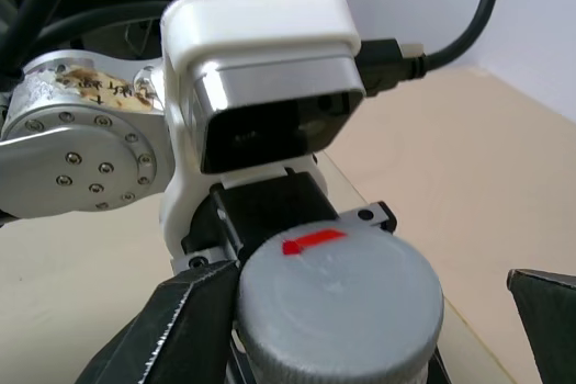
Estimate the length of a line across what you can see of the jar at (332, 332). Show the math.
Real size ≈ 4.2 cm
Edges: (239, 319), (435, 347)
Size in the image = sqrt((435 - 239)^2 + (347 - 319)^2) = 198 px
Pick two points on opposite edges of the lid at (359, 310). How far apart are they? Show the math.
Real size ≈ 4.5 cm
Edges: (238, 310), (442, 310)
Size in the image = 442 - 238 = 204 px
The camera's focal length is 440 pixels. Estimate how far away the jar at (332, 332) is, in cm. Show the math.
Distance from the camera = focal length * real size / size in the image = 440 * 4.2 / 198 = 9.3 cm
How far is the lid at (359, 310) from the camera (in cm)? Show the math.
Distance from the camera = focal length * real size / size in the image = 440 * 4.5 / 204 = 9.7 cm
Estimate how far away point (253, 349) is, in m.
0.090
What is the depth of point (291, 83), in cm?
9.9
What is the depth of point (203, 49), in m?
0.093
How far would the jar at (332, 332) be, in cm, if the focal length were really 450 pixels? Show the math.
Distance from the camera = focal length * real size / size in the image = 450 * 4.2 / 198 = 9.5 cm
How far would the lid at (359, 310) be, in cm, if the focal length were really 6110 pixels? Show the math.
Distance from the camera = focal length * real size / size in the image = 6110 * 4.5 / 204 = 134.8 cm
